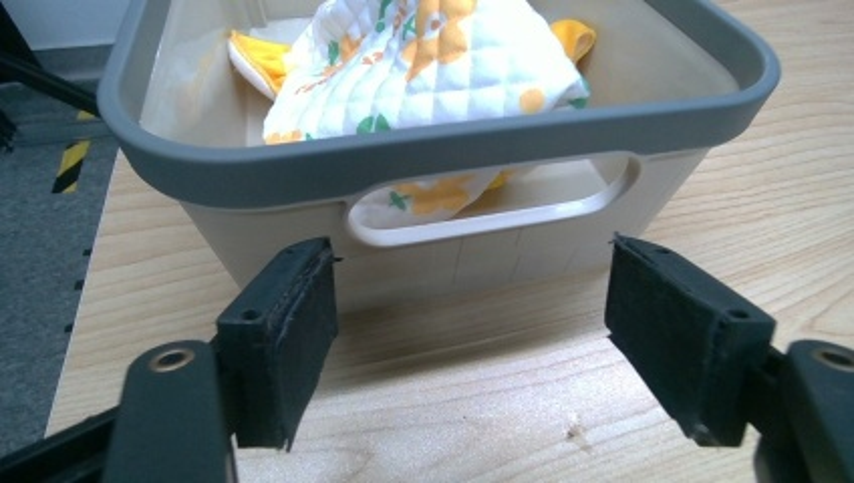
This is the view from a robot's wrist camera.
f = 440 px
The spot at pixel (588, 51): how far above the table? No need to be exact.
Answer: About 2 inches.
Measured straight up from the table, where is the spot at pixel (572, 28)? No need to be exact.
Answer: About 2 inches.
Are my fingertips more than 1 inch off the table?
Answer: Yes.
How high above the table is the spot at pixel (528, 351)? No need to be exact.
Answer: About 0 inches.
